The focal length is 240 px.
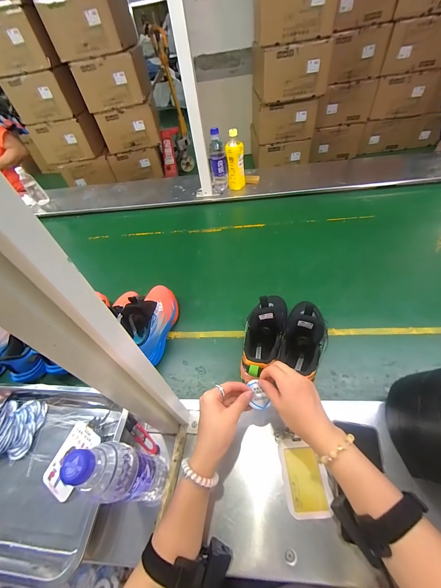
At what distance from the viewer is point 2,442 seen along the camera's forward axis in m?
0.47

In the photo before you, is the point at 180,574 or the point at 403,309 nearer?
the point at 180,574

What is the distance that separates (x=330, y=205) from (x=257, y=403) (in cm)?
87.0

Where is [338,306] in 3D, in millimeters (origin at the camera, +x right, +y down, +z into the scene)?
(312, 32, 638)

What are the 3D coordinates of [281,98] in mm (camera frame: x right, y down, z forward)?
(577, -1835, 2269)

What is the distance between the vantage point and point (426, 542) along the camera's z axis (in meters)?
0.26

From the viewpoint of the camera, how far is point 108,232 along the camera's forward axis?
3.372 feet

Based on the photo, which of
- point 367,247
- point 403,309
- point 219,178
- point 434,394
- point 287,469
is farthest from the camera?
point 219,178

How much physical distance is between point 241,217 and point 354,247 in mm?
481

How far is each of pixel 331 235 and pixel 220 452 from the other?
2.389 feet

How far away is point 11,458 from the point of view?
462 mm

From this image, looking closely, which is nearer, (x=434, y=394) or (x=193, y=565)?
(x=193, y=565)

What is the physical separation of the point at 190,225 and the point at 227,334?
611 mm

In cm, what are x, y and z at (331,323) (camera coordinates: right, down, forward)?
(28.0, 7.5, 60.8)

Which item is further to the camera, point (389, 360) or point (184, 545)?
point (389, 360)

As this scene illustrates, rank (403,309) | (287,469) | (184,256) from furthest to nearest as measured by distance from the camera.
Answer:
(184,256) > (403,309) > (287,469)

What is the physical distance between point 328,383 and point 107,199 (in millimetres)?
1218

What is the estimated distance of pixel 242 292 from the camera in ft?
2.35

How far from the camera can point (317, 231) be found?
0.83m

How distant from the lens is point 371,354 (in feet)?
1.80

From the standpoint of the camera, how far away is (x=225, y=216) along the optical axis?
1.05 metres

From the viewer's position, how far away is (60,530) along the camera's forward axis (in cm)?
39.2

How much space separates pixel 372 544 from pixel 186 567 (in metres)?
0.23
